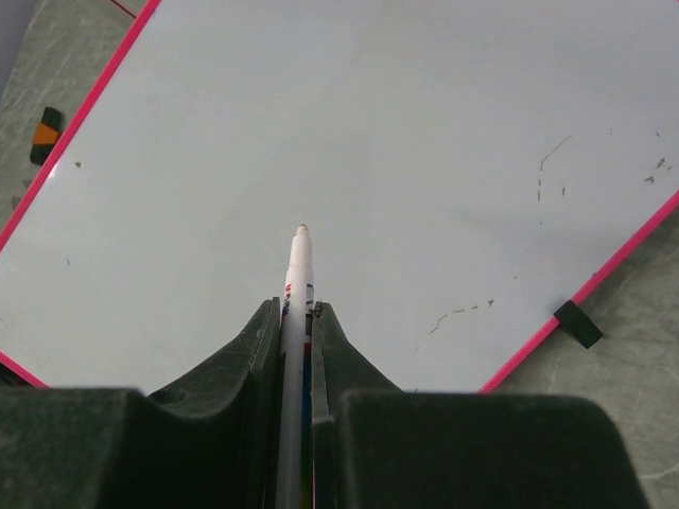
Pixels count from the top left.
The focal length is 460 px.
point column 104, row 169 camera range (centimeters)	26.4
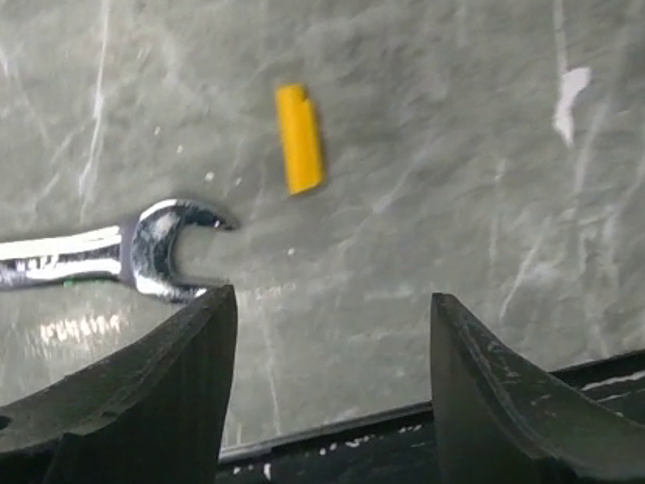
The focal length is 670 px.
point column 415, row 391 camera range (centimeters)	30.1
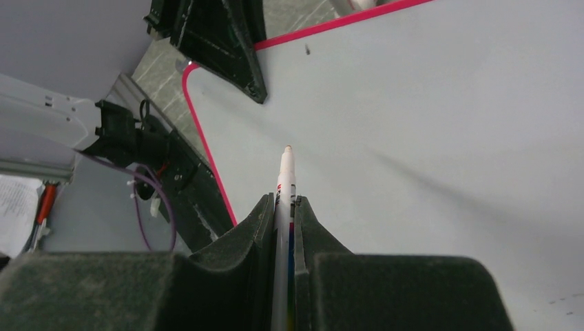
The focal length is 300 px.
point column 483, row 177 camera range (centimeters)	21.1
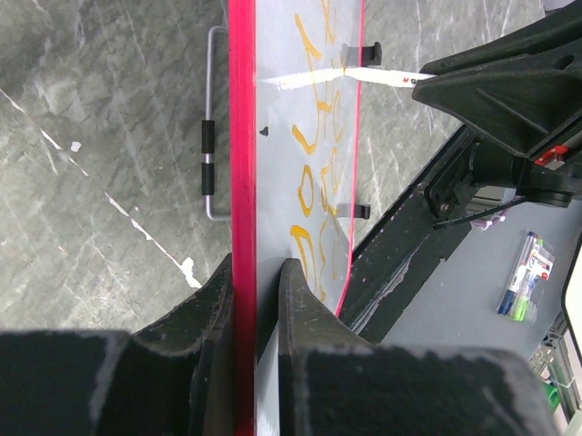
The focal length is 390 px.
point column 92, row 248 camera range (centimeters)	28.5
